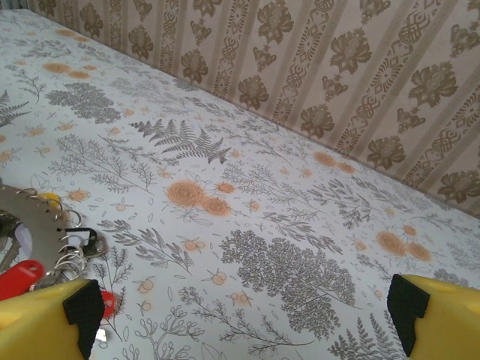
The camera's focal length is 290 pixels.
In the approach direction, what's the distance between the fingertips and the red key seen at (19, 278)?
Approximately 0.105 meters.
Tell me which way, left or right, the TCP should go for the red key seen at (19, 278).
Left.
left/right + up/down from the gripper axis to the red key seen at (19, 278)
Left: 0.176 meters / down: 0.095 meters.
